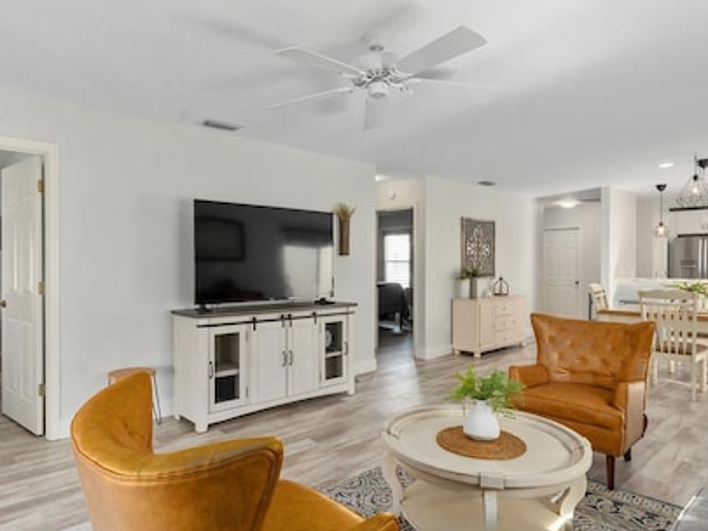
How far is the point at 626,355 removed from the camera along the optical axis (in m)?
3.10

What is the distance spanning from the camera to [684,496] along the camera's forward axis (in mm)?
2660

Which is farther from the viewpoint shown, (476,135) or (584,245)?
(584,245)

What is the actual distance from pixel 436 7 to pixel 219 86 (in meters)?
1.58

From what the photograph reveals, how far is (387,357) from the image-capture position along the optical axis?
6627 mm

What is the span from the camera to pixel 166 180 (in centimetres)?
401

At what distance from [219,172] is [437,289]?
11.6ft

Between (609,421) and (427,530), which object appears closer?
(427,530)

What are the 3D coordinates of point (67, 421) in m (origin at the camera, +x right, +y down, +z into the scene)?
(-2.09, 1.14, 3.44)

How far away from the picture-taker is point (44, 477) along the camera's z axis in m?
2.81

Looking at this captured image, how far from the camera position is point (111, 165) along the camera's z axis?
372 cm

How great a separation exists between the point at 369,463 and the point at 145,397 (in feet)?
6.20

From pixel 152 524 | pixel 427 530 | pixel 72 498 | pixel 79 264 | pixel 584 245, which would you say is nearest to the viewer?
pixel 152 524

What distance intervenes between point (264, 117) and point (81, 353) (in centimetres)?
230

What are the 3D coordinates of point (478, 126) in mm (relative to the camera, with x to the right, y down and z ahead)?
(1056, -1190, 4240)

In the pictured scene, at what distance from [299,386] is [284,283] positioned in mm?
947

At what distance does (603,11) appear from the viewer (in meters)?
2.34

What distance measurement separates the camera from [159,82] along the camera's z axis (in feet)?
10.3

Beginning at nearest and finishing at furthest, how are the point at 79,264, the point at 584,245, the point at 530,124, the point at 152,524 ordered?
the point at 152,524 < the point at 79,264 < the point at 530,124 < the point at 584,245

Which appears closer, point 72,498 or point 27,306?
point 72,498

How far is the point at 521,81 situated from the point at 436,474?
250cm

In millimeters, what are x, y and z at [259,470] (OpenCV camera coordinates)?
(-184, 396, 922)

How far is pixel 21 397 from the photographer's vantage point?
365 centimetres
